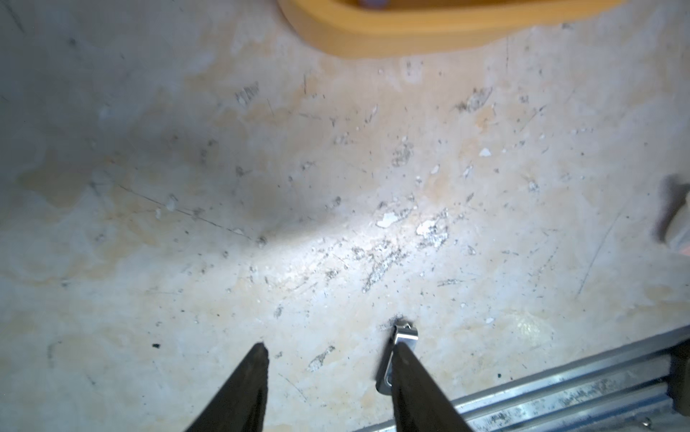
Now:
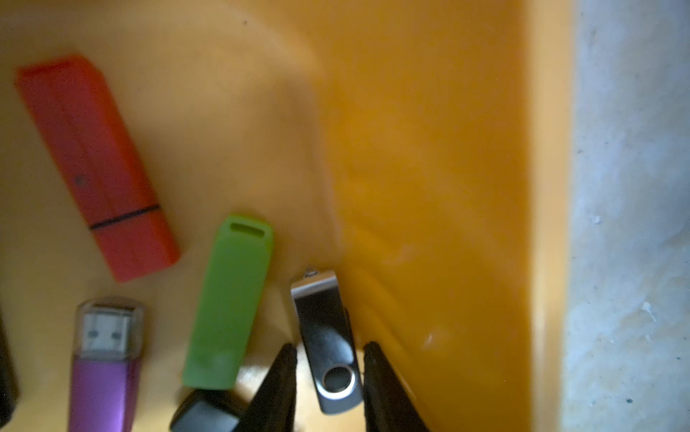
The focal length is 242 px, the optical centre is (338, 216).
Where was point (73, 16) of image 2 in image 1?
out of view
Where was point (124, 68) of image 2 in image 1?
out of view
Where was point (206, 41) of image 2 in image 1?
out of view
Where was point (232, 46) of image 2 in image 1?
out of view
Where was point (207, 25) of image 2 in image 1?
out of view
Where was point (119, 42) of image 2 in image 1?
out of view
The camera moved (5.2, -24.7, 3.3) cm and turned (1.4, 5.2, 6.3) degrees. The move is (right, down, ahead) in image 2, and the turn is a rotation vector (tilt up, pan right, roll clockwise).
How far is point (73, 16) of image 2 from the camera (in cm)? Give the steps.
Same point in image 1: out of view, so can't triangulate
Depth: about 6.1 cm
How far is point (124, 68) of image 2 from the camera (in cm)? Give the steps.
Same point in image 1: out of view, so can't triangulate
Depth: about 6.6 cm
